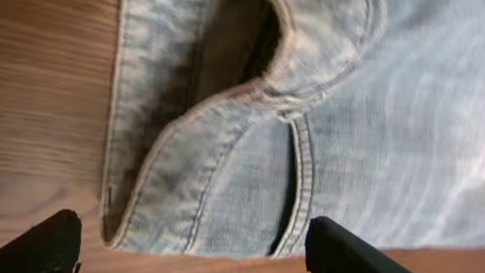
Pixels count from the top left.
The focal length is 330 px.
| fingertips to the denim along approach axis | 3.8 inches |
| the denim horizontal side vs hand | Right |
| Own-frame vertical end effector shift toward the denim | Up |
